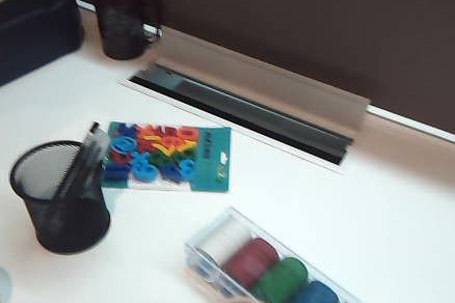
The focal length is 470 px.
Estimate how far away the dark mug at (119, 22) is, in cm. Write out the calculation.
Actual size ≈ 10.3 cm
Edge pixels: (98, 26), (160, 16)
Apparent size = √((160 - 98)² + (26 - 16)²) = 63 px
Depth = focal length × actual size / apparent size = 470 × 10.3 / 63 = 76.8 cm
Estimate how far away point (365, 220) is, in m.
0.603
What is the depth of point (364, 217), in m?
0.607
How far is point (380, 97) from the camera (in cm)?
71.6
